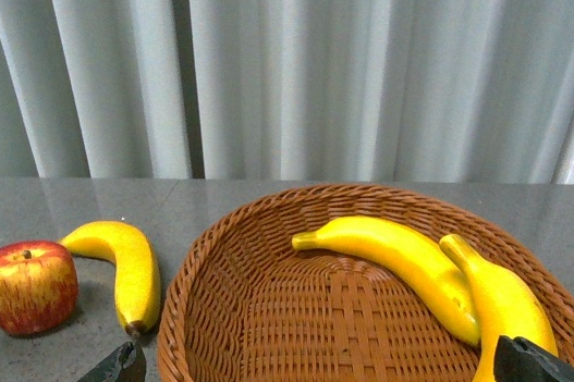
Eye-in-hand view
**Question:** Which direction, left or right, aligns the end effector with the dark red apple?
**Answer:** Left

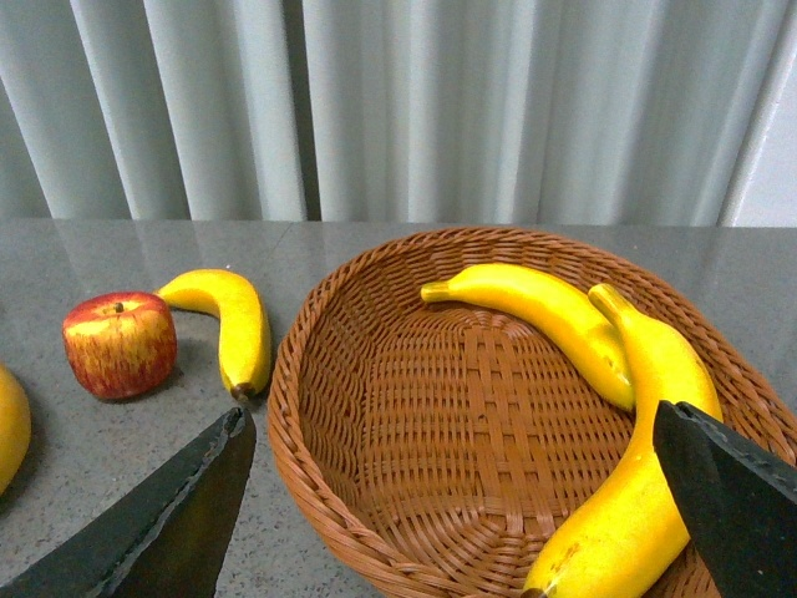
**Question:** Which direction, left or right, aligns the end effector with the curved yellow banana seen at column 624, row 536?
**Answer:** Right

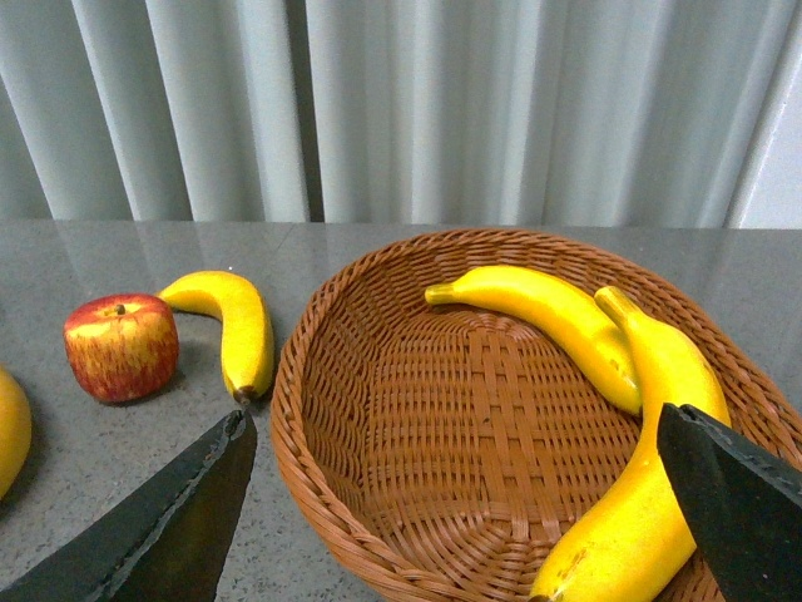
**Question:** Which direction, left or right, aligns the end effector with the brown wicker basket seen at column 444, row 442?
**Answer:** Right

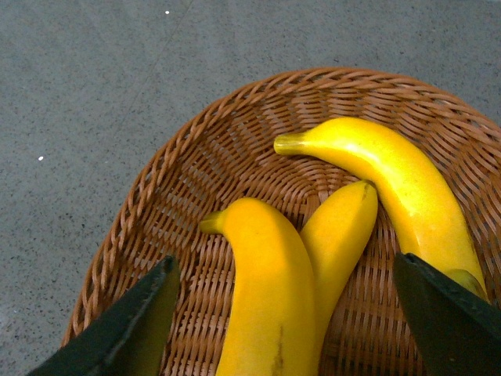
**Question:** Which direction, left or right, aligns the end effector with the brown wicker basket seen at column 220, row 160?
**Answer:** Left

